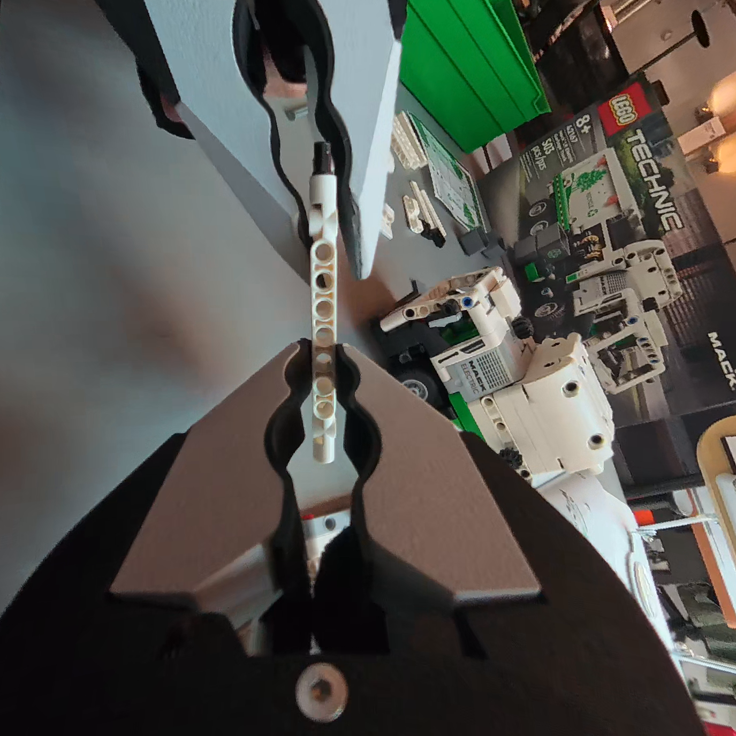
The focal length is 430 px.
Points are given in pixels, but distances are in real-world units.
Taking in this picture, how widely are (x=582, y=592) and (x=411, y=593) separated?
2.5cm

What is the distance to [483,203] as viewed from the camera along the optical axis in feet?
1.966

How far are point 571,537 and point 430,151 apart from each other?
479 mm

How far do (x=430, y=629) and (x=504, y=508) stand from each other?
0.028 metres

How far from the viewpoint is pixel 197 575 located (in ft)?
0.203

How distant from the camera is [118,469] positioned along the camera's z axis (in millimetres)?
134

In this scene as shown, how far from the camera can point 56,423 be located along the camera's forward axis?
12.5cm

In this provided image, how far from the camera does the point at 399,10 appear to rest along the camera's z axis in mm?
126

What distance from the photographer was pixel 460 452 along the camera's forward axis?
0.298ft

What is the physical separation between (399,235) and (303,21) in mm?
241

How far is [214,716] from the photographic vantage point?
4.4cm

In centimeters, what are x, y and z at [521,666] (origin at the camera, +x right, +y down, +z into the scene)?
(1.9, 3.8, 5.5)

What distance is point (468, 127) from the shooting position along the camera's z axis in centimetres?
56.8

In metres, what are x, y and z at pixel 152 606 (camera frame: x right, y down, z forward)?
(-0.032, 0.035, 0.058)

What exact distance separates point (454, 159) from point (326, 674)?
59.5 cm

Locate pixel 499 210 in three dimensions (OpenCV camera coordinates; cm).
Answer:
(16.4, -19.9, 58.5)

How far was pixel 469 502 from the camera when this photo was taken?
0.079 metres
